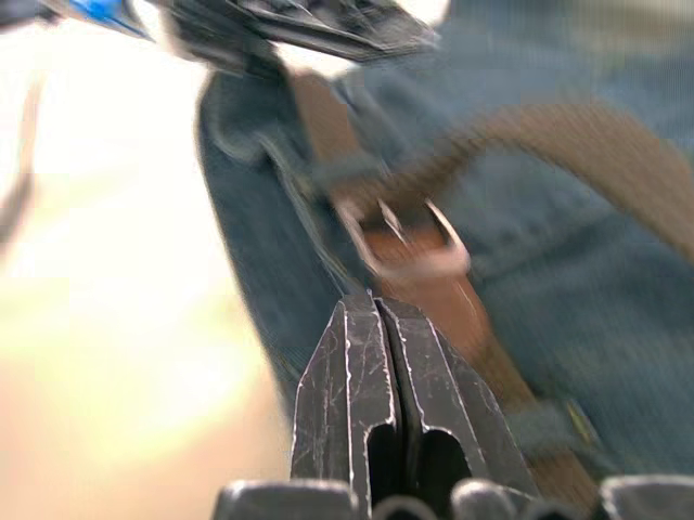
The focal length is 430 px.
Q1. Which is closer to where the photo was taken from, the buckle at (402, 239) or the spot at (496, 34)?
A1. The buckle at (402, 239).

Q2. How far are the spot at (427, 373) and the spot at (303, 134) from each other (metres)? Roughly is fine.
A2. 0.14 metres.

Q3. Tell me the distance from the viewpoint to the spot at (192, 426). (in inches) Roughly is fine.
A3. 6 inches.

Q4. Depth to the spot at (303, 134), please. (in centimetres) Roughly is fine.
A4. 18 centimetres.

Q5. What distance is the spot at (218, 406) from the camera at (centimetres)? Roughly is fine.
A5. 15 centimetres.

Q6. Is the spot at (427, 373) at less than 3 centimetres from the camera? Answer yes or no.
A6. No.

